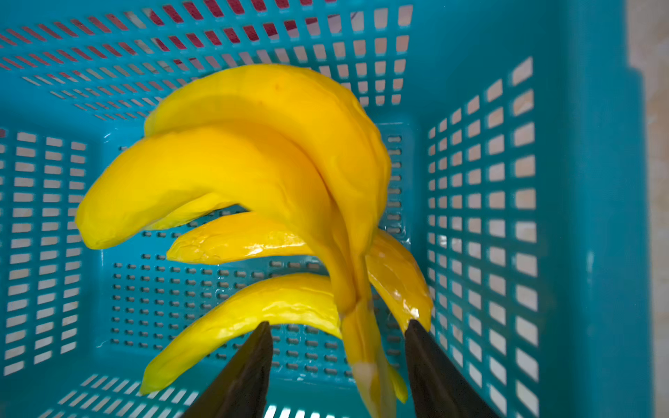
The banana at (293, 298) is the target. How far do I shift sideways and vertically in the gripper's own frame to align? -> Left 3.0 cm and down 4.0 cm
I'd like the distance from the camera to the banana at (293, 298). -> 16.2 cm
